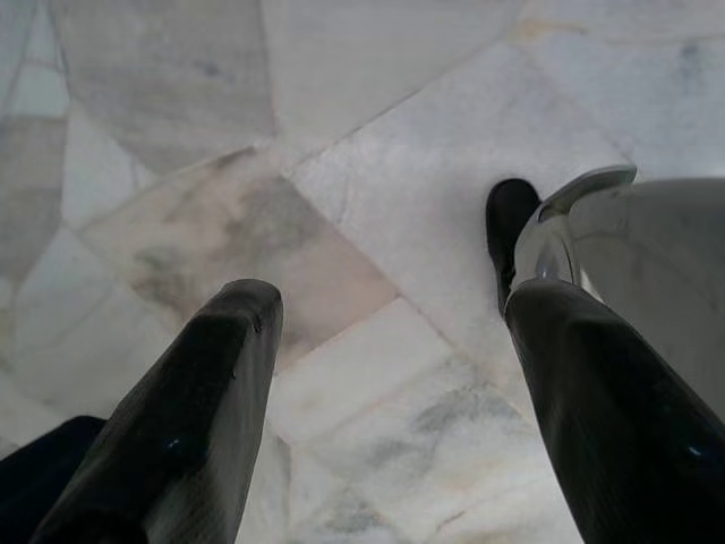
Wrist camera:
extra depth of the surface at (381,487) over the surface at (668,156) (m):
0.152
deeper of the surface at (236,44) and the surface at (79,253):
surface at (79,253)
deeper of the surface at (182,109) and the surface at (656,90):
surface at (182,109)
estimated 3D distance, the surface at (381,487) to the surface at (182,109) (m):
0.629
viewer distance to the surface at (90,98) (m):
0.661
